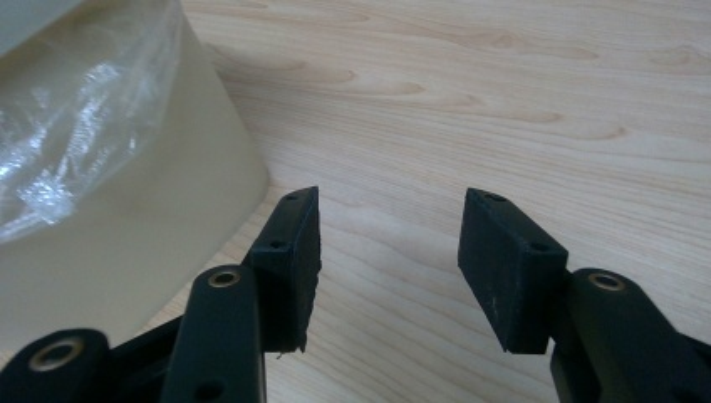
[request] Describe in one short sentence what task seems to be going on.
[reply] An open, empty gripper is over a wood-grain surface beside a pale container, with no clear task under way yet.
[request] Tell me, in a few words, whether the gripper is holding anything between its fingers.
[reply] No, it's empty.
[request] If I'm looking through this camera, how far away is point column 208, row 209? Roughly is fine.
[reply] 18 cm
[request] camera to the tub located at column 126, row 209 distance pls
Roughly is fine.
[reply] 14 cm
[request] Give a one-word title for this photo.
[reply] Gripper
